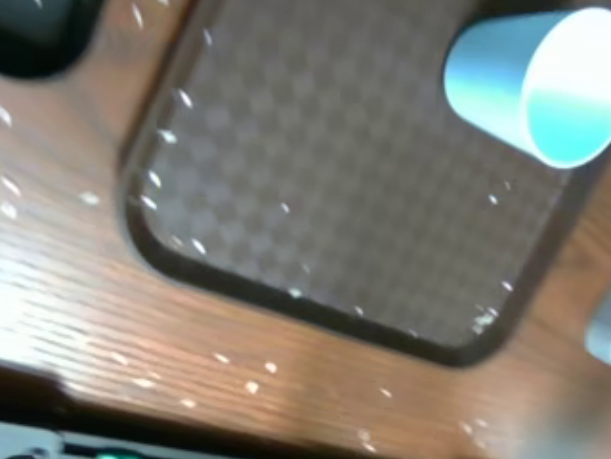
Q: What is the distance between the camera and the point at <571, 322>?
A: 48.8cm
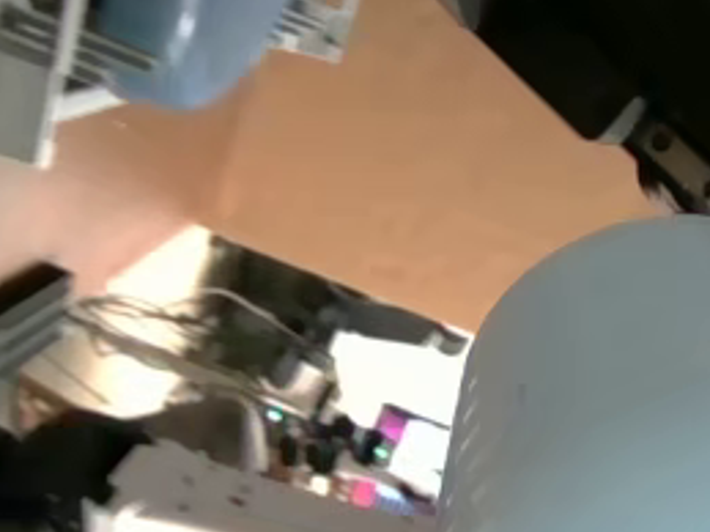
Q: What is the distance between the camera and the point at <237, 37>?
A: 56.8cm
